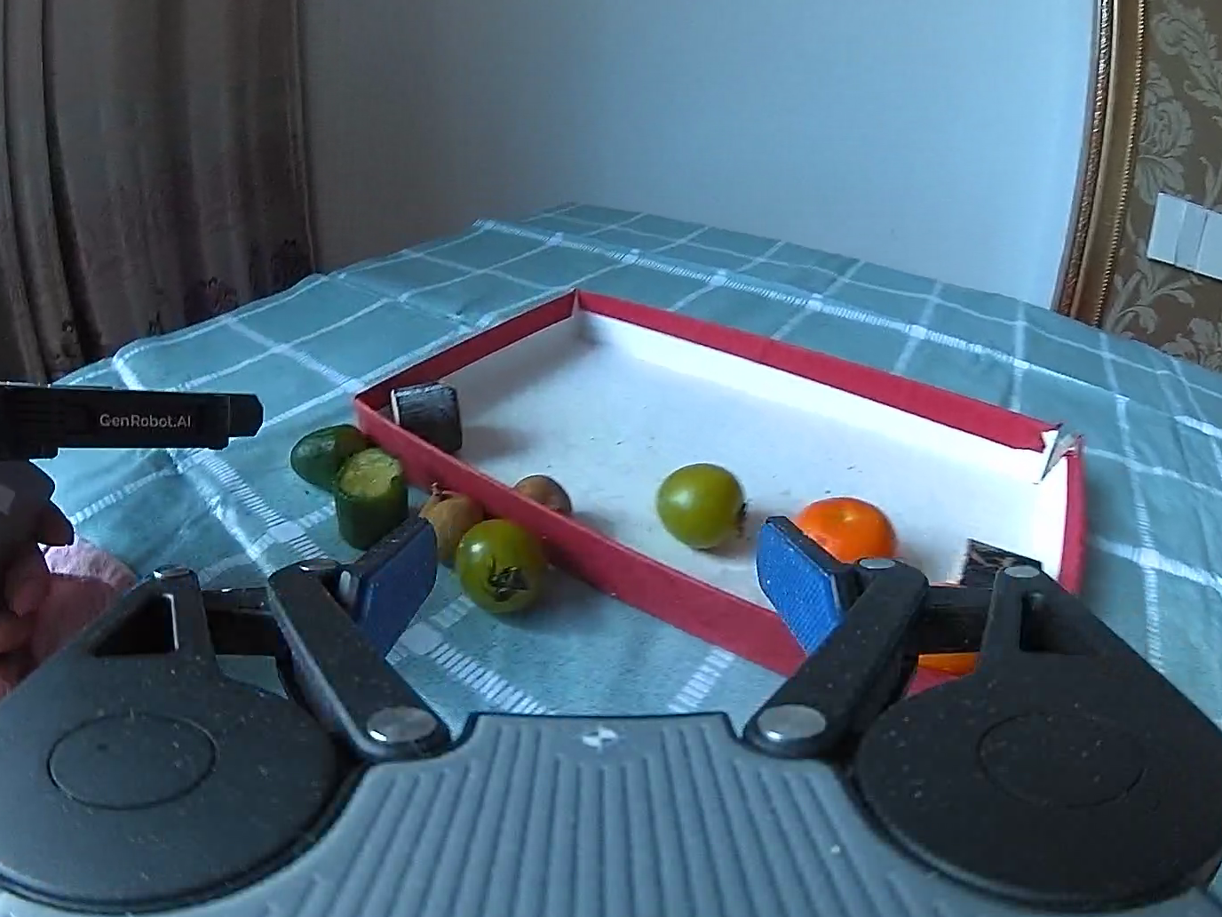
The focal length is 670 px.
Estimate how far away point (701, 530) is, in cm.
25.5
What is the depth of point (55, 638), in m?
0.176
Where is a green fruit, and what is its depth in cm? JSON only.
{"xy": [701, 506], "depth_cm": 25.3}
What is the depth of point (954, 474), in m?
0.308
